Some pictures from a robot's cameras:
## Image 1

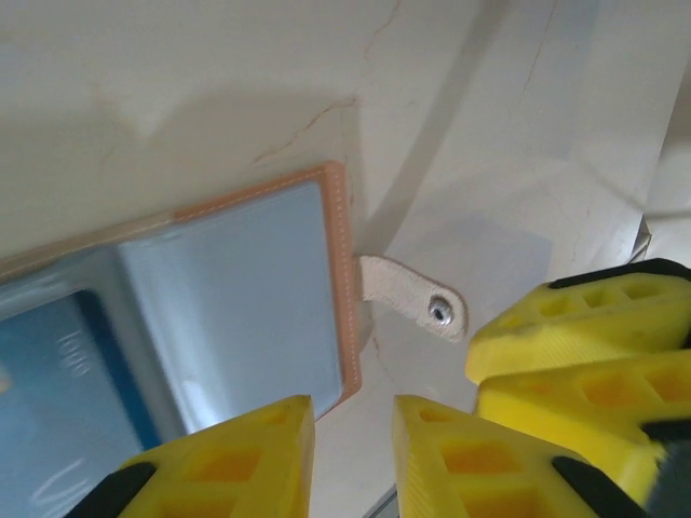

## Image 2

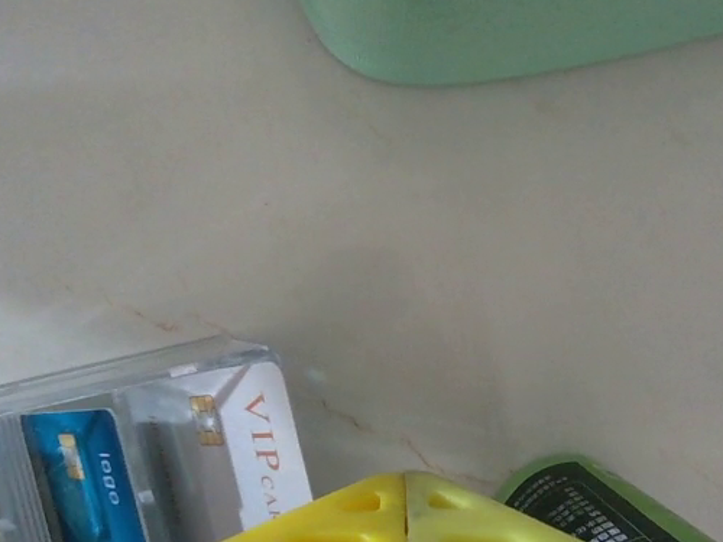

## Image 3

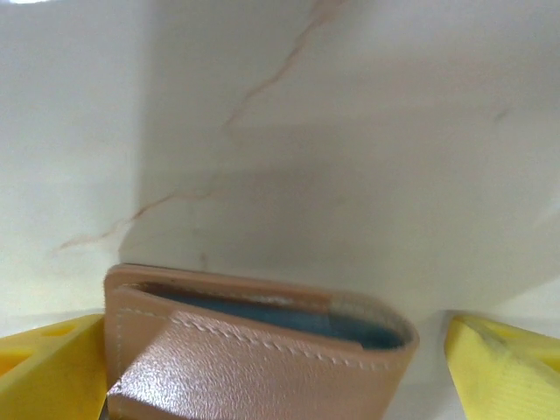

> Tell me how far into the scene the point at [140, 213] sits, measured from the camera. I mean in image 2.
Around 17.4 centimetres
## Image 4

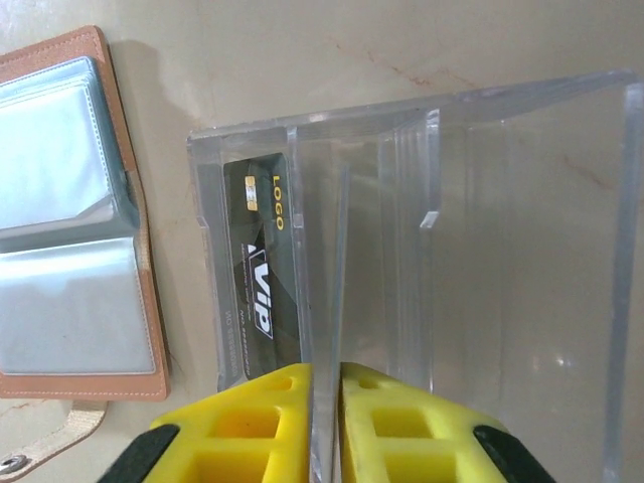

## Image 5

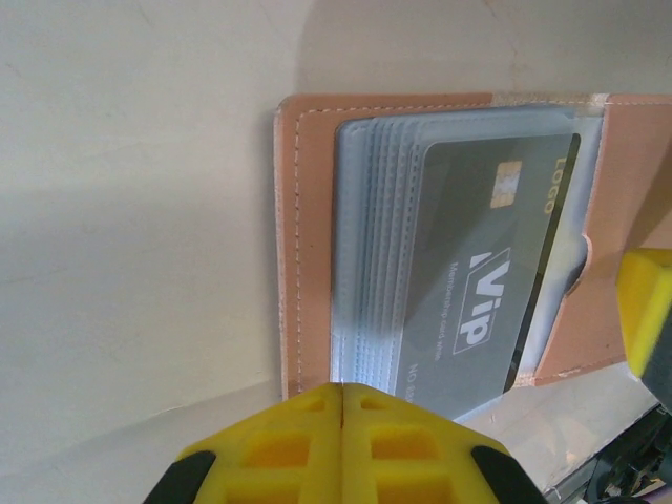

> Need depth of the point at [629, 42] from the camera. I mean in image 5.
Around 12.7 centimetres
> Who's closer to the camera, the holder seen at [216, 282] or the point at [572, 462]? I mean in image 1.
The point at [572, 462]
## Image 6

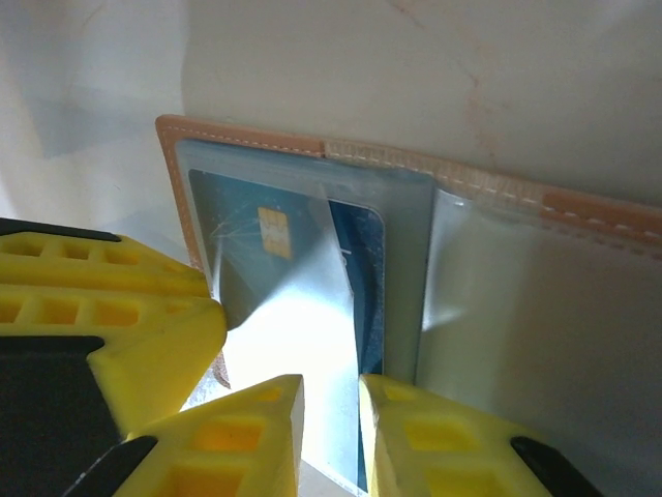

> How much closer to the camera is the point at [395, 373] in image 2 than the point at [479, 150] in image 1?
3.3 centimetres
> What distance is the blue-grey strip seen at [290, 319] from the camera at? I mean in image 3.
Around 8.7 centimetres
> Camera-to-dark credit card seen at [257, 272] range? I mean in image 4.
Around 12.4 centimetres
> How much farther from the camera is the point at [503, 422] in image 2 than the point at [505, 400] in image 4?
3.1 centimetres
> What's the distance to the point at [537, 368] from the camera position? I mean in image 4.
Around 13.8 centimetres
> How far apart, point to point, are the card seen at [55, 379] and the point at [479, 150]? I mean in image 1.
Around 19.1 centimetres
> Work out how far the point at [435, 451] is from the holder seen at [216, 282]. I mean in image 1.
Around 7.7 centimetres
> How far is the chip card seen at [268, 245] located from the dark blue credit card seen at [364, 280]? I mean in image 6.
Around 2.5 centimetres
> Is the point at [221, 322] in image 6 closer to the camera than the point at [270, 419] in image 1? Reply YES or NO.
NO
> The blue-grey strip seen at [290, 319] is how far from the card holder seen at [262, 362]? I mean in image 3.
Around 1.3 centimetres
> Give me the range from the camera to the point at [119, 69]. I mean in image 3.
Around 6.8 centimetres
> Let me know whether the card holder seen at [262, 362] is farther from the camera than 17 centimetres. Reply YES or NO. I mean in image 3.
NO
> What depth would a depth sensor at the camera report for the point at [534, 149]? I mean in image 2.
Around 17.7 centimetres
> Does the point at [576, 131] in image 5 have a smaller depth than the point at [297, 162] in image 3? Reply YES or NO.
NO
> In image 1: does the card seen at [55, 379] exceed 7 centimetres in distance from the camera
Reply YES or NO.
YES
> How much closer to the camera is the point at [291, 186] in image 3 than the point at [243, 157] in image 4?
4.6 centimetres
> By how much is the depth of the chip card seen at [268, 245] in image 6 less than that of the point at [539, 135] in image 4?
3.3 centimetres
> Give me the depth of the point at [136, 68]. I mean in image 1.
Around 9.8 centimetres
